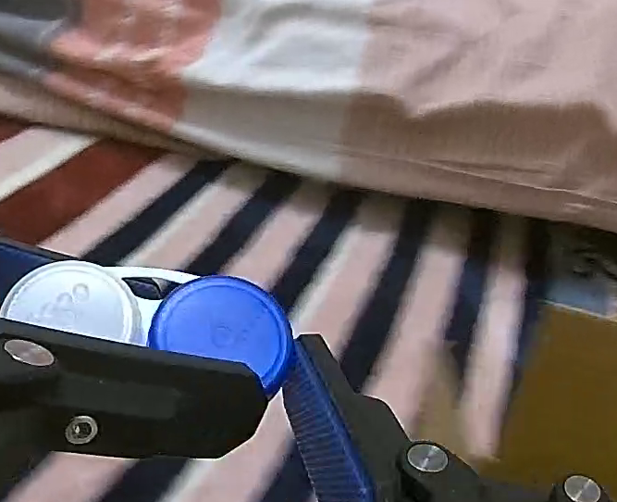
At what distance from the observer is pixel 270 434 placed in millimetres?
335

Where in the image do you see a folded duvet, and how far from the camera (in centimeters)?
(231, 29), 53.1 centimeters

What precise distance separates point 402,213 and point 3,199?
379mm

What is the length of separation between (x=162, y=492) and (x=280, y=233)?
10.34 inches

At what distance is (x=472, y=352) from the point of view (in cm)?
42.5

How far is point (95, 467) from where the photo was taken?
0.286 m

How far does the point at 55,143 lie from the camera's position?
21.13 inches

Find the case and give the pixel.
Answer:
[148, 313]

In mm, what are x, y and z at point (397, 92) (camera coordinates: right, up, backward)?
(82, 134, -486)

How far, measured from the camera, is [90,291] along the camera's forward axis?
0.347 feet

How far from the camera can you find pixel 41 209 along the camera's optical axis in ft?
1.484

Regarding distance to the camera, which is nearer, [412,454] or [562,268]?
[412,454]

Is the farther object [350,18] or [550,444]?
[350,18]

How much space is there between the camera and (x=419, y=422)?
363 millimetres

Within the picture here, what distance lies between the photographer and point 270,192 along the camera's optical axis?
54.9cm

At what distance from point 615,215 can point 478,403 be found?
222mm

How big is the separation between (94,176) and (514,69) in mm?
404

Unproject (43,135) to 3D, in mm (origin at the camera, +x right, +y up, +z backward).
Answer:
(-275, 121, -542)

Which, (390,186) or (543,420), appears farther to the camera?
(390,186)
